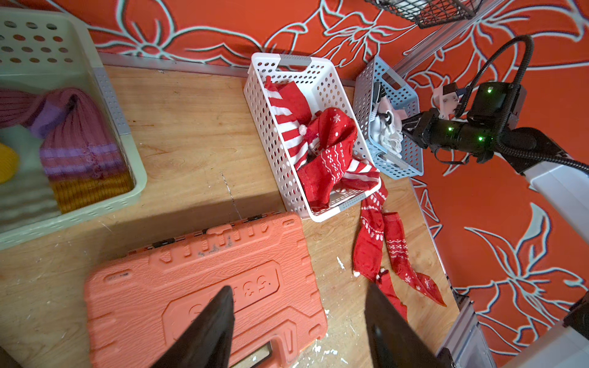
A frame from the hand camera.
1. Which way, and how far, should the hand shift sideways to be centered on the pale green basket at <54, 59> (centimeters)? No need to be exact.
30cm to the left or so.
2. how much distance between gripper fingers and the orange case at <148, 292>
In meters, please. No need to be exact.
That's about 0.22m.
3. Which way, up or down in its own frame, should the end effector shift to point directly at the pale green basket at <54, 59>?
It's up in the gripper's frame.
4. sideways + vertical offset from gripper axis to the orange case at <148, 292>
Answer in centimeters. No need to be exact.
Move 16cm to the left and 12cm down.
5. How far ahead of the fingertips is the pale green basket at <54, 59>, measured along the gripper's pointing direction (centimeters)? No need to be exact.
23cm forward.
